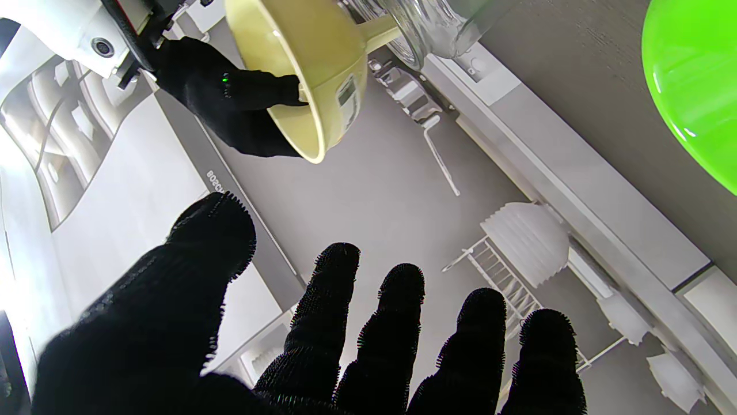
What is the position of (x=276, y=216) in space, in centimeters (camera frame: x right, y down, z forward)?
(-13.4, -0.7, 50.7)

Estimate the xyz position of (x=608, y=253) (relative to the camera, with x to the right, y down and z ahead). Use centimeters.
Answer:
(31.2, 4.1, 39.2)

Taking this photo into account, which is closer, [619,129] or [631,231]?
[619,129]

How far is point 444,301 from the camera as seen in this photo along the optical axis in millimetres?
428

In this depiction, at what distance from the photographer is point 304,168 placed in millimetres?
509

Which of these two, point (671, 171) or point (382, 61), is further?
point (382, 61)

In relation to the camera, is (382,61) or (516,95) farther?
(382,61)

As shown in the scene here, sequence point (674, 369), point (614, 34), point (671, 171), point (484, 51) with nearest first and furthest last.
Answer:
point (614, 34) < point (671, 171) < point (674, 369) < point (484, 51)

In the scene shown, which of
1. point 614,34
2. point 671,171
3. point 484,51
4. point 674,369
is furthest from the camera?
point 484,51

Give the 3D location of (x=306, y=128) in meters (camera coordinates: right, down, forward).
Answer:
(-0.046, -0.079, 0.269)

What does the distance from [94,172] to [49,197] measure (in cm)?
18.6

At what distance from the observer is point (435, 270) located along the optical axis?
0.435 metres

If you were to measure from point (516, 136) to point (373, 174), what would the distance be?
20.8 centimetres

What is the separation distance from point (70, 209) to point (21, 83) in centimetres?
37.6

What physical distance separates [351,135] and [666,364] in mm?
499

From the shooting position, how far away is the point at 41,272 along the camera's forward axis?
2.290 ft

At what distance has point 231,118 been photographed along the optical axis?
254 mm

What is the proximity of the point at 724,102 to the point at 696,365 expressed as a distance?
354 millimetres

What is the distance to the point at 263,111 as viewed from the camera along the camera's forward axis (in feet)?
0.898

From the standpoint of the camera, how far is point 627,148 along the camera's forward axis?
1.156ft

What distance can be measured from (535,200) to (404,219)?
0.582 ft

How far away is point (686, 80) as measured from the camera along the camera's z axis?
16.6cm

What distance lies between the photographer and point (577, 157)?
42.0 centimetres
